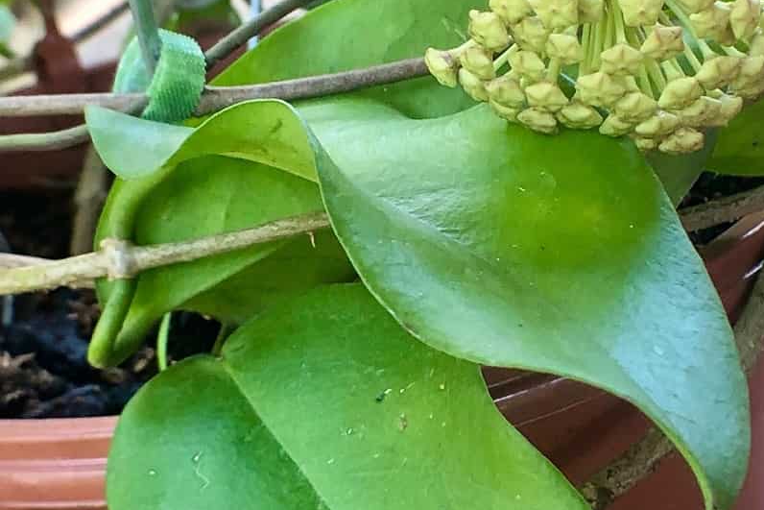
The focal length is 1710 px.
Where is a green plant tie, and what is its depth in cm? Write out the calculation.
Location: (166, 77)
Edges: (117, 70), (203, 83)
Span in the image = sqrt((203 - 117)**2 + (83 - 70)**2) = 87 px
True span ~ 1.9 cm
Distance = focal length * true span / span in the image = 1710 * 1.9 / 87 = 37.3 cm
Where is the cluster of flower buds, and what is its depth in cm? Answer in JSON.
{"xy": [618, 36], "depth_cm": 31.0}
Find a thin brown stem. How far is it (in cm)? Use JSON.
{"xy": [745, 342], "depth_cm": 39.3}
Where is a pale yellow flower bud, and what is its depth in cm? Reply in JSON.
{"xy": [555, 6], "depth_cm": 30.1}
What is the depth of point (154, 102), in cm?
36.9
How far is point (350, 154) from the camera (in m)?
0.33
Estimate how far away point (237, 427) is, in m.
0.34
